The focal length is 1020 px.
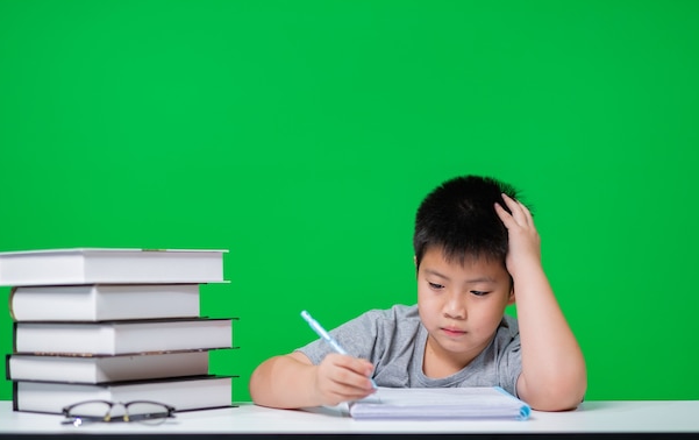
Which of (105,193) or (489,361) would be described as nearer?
(489,361)

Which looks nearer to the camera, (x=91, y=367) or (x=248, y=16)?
(x=91, y=367)

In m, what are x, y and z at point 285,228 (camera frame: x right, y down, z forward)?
(-0.17, 0.02, 2.77)

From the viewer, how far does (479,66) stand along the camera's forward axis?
2.81 m

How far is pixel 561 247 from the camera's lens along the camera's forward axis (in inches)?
110

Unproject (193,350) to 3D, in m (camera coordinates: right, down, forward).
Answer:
(-0.24, 0.20, 1.55)

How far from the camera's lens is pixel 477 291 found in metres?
1.76

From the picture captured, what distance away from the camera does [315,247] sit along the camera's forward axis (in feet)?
9.10

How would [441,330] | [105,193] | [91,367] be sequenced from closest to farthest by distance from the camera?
[91,367] → [441,330] → [105,193]

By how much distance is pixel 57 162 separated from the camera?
278 cm

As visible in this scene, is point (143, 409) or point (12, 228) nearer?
point (143, 409)

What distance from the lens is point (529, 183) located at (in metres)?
2.78

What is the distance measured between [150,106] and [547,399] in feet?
5.07

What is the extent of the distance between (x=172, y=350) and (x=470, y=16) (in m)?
1.61

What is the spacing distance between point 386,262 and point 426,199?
881 millimetres

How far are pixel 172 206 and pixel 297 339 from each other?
496mm

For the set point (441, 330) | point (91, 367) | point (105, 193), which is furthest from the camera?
point (105, 193)

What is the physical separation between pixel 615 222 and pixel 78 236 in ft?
4.78

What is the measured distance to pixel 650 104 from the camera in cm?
281

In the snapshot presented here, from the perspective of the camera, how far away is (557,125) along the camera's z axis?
2795mm

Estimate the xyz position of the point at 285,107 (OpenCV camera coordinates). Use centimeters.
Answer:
(-17, -31, 280)

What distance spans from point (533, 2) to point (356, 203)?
736mm

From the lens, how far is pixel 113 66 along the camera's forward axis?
9.14 ft
